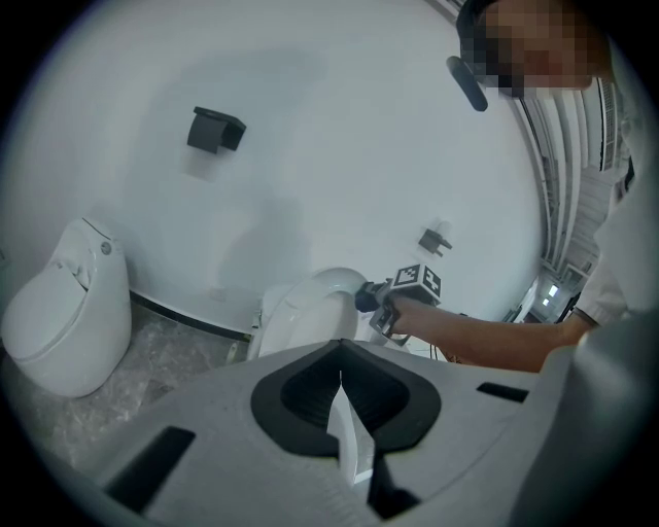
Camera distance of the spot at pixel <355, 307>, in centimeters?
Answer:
46.7 centimeters
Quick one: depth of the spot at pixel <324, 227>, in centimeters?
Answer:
66.5 centimeters
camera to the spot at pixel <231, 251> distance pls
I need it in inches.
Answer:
24.1 inches
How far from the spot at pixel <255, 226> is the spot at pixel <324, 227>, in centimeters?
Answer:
29.1 centimeters
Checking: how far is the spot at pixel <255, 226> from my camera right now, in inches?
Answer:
23.4 inches
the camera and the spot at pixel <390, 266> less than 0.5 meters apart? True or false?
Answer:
false
